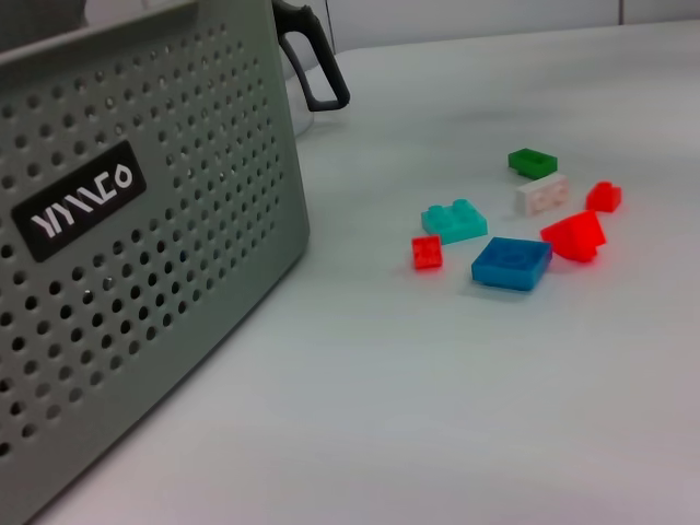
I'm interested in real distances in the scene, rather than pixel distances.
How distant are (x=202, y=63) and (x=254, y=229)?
0.277 ft

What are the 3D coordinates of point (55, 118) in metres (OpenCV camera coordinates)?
(-0.099, -0.051, 0.232)

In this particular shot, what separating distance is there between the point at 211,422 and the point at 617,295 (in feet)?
0.641

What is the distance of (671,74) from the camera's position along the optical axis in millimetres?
588

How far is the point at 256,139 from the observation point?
1.111ft

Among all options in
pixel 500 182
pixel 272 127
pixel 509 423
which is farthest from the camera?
pixel 500 182

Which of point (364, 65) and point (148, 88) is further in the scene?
point (364, 65)

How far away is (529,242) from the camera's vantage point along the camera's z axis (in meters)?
0.347

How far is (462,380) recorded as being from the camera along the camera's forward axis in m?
0.283

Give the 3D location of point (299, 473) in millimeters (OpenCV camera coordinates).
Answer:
(-17, 78, 253)

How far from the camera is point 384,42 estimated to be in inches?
36.18

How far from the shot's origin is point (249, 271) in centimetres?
34.1

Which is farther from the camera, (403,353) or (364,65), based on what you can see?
(364,65)

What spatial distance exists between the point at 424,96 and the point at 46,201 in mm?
494

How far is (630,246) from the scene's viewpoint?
0.353m

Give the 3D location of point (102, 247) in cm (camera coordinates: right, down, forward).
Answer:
(-9.1, -0.7, 25.4)

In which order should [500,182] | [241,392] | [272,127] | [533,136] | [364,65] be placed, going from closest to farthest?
1. [241,392]
2. [272,127]
3. [500,182]
4. [533,136]
5. [364,65]

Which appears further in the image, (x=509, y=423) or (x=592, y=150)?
(x=592, y=150)

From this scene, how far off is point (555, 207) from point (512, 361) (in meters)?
0.152

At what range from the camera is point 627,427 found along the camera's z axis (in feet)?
0.804

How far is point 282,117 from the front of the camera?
14.17 inches

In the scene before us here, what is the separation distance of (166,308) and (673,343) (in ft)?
0.701

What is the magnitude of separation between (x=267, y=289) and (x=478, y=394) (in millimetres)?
135
